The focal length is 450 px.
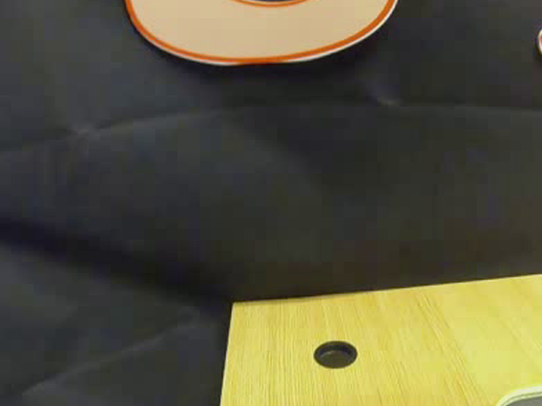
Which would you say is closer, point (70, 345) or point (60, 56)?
point (60, 56)

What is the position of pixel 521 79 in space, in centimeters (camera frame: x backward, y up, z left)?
(-45.6, 18.3, -29.1)

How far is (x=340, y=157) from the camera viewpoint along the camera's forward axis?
0.518 metres

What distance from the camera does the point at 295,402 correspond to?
1.510 ft

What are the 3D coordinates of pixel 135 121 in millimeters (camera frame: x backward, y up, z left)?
(-487, 110, 155)

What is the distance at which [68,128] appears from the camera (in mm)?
475

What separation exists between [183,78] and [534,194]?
1.578 feet

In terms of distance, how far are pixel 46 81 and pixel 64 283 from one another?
1.049 ft

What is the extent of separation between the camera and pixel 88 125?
0.478 m

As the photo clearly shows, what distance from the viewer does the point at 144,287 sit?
0.611 metres

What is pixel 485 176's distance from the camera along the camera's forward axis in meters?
0.531

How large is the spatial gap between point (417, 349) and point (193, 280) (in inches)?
12.90

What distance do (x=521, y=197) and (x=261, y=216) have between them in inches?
14.04

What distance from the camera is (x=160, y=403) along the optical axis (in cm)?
65.5

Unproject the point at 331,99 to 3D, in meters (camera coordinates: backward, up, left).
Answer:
(-0.478, 0.133, -0.065)

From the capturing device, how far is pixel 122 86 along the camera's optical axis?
468 mm

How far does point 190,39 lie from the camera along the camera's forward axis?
443 mm

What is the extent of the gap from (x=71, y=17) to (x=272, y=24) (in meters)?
0.221

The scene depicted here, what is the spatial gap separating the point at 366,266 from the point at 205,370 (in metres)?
0.332
